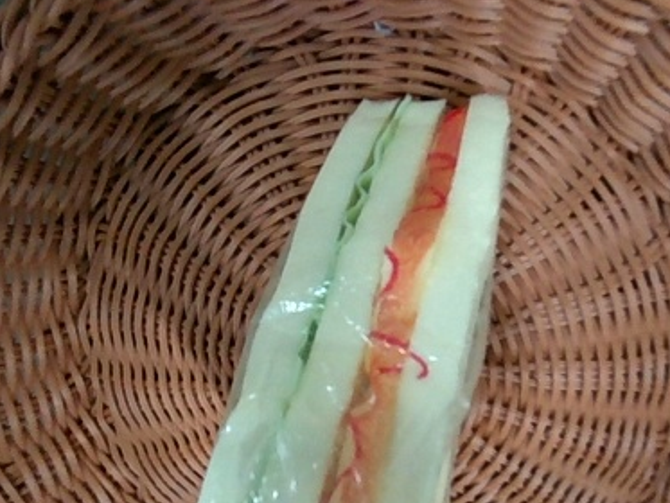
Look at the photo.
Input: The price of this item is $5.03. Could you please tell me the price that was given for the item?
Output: It is $5.03.
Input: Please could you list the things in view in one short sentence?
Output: A sandwich in clear wrapping and a brown wicker basket are in view.
Input: quick q: the sandwich at (358, 405) under 20 centimetres from the cam? (yes/no)
Output: Yes.
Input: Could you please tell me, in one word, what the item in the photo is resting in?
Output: Basket
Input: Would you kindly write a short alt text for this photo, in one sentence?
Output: A clear-wrapped sandwich with pale bread and green and orange-red fillings lies in a brown woven basket.
